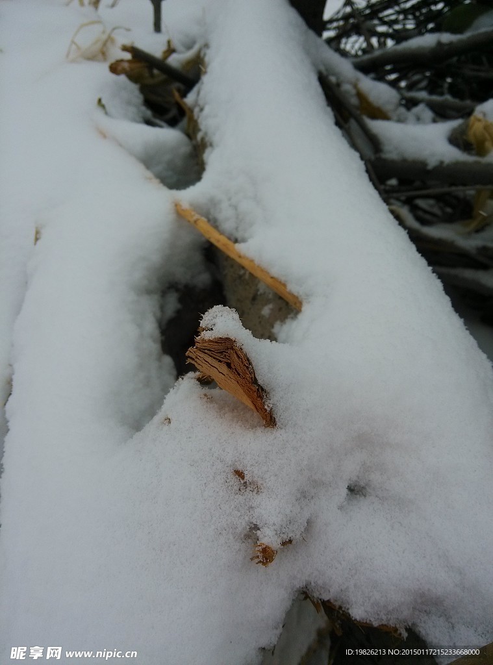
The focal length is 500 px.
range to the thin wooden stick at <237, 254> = 29 centimetres
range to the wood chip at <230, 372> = 21 centimetres
